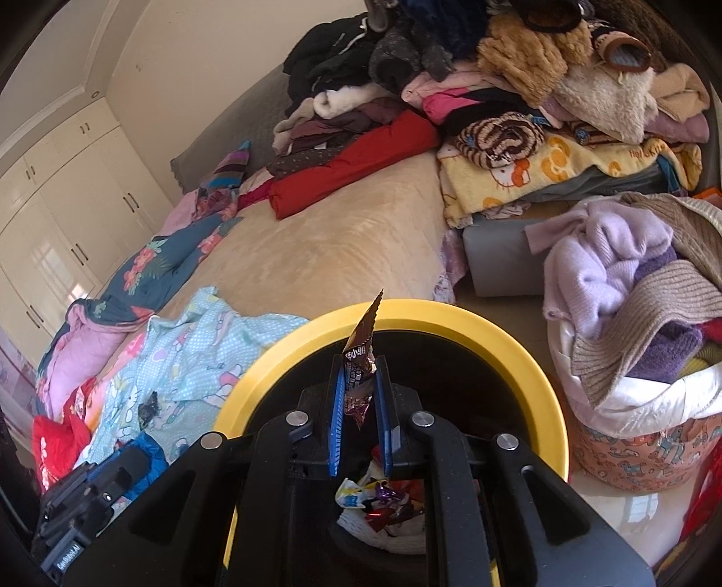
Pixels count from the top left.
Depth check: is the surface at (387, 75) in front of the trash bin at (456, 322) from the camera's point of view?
No
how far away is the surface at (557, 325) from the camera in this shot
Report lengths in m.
0.306 m
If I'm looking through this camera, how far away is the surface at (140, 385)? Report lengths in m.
0.393 m
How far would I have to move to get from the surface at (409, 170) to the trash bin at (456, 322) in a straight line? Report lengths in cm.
53.2 cm
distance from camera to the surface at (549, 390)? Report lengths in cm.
13.3 cm
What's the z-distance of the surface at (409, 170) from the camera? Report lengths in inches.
24.4 in
